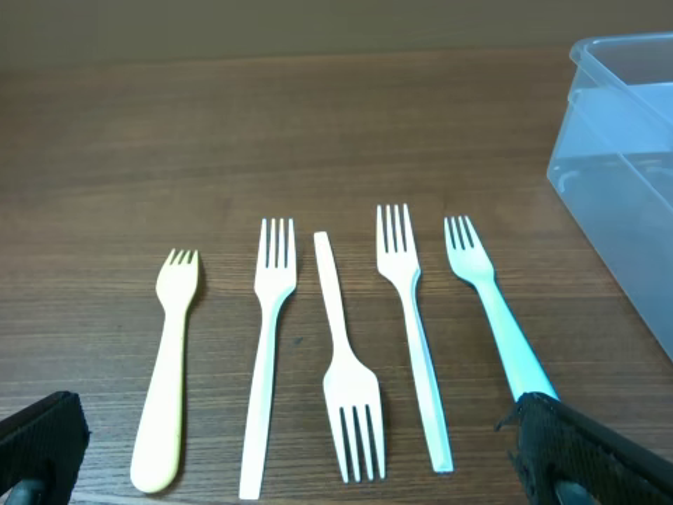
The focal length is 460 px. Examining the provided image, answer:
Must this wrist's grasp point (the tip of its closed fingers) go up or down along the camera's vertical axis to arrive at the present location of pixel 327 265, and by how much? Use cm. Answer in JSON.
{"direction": "up", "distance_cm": 2.5}

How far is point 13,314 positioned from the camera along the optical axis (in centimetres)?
27.5

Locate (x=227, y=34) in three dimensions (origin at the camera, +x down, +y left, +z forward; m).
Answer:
(-0.265, 0.133, 0.544)

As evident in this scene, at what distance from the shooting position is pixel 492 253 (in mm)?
315

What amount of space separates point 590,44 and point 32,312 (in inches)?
15.85

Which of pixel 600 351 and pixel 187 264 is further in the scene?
pixel 187 264

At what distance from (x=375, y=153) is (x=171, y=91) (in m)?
0.255

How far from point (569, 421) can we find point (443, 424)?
0.158 metres

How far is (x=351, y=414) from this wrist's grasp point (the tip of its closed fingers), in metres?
0.141

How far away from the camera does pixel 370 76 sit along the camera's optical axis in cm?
51.2

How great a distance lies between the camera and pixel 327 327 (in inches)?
10.64

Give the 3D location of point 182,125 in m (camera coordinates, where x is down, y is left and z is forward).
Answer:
(-0.126, 0.153, 0.443)

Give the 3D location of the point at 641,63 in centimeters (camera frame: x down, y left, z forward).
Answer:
(-12.8, -20.6, 32.1)

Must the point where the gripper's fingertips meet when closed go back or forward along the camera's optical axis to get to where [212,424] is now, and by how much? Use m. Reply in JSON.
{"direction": "forward", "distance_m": 0.132}

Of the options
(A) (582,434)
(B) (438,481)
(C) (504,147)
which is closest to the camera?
(A) (582,434)

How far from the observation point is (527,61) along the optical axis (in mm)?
533

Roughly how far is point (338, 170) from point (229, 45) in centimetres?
28.5

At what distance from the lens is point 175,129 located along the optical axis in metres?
0.436

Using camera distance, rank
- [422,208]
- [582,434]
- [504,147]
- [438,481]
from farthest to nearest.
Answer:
[504,147] → [422,208] → [438,481] → [582,434]

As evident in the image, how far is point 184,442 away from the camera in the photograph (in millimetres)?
220

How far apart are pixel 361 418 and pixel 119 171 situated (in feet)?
0.985

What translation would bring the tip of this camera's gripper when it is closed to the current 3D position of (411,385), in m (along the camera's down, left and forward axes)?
(0.036, -0.047, 0.150)

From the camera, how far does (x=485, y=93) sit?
1.573 ft

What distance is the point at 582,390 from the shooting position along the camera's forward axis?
244mm

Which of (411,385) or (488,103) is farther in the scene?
(488,103)

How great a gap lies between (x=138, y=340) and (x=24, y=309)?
0.283ft

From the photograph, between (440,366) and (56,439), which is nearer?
(56,439)
